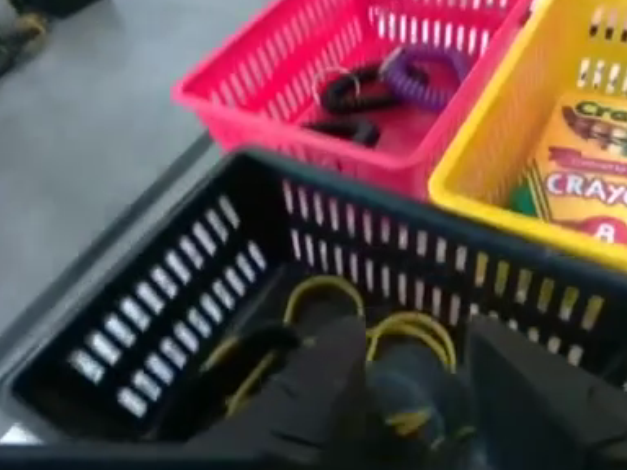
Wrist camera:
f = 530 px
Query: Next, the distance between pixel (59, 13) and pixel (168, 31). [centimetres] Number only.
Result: 66.6
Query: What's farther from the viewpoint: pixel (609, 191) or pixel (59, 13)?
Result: pixel (59, 13)
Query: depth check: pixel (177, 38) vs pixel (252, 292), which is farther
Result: pixel (177, 38)
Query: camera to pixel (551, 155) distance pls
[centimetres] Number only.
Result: 21.2
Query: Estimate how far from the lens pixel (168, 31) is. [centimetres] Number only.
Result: 246.2
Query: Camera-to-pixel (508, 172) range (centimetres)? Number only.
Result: 20.1
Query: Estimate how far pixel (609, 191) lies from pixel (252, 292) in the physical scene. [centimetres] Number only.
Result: 14.4
